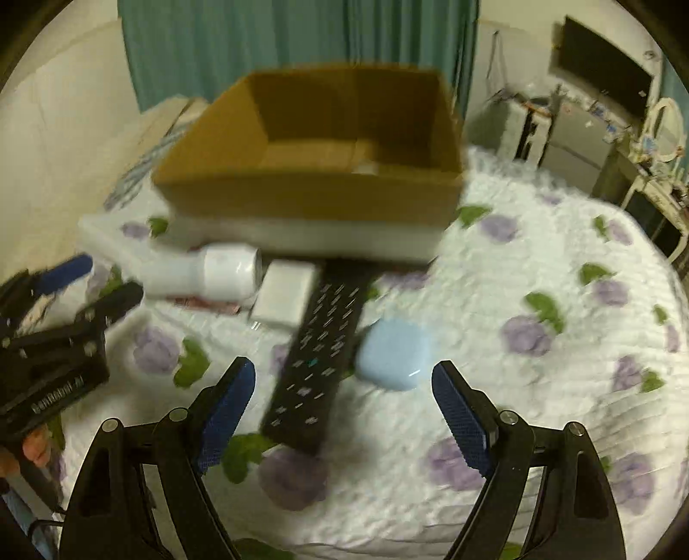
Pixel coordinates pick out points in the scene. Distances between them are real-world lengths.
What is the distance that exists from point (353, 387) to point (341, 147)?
10.35 inches

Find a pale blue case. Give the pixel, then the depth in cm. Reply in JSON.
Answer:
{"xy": [394, 354], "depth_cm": 16.5}

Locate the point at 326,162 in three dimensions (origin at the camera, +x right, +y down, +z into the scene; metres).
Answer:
(-0.020, -0.143, 0.276)

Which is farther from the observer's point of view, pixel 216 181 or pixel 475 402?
pixel 216 181

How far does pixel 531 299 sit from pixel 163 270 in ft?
0.963

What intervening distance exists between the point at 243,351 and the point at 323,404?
7.3cm

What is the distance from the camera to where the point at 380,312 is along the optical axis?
200 mm

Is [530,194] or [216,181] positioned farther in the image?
[530,194]

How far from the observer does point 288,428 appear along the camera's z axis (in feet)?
0.485

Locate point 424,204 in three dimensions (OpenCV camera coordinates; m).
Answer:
(0.044, -0.047, 0.136)

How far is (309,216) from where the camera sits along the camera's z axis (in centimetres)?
16.0

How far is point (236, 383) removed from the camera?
0.092 m

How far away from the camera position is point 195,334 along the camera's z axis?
186mm

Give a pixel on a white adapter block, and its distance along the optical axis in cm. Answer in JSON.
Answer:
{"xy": [285, 297], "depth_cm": 19.5}

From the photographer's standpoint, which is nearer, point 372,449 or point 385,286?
point 372,449

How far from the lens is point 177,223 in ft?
0.815

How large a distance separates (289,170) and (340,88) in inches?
7.18

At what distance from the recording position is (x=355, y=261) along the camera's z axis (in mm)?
207

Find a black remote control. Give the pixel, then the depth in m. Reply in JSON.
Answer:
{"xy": [321, 358], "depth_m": 0.169}

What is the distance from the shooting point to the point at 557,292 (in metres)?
0.177
